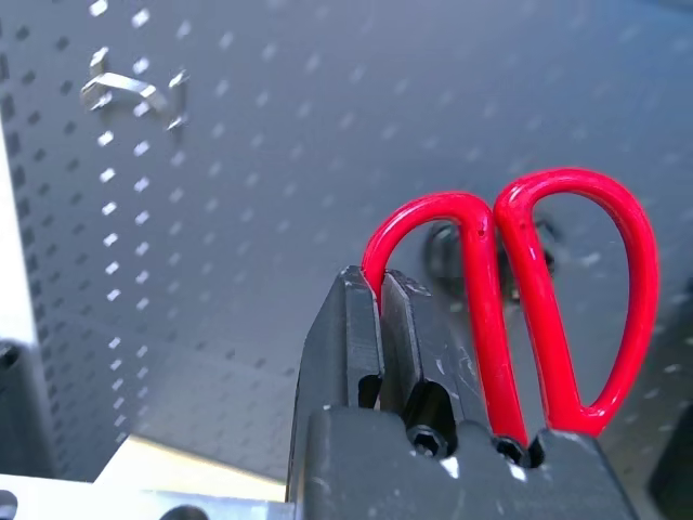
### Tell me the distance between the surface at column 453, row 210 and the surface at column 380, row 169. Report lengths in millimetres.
139 millimetres

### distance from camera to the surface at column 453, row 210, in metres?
0.110 metres

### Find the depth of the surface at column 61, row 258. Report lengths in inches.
12.5 inches

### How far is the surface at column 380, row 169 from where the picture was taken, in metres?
0.243 metres

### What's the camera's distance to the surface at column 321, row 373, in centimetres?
7.5 centimetres

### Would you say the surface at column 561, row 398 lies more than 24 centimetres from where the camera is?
no

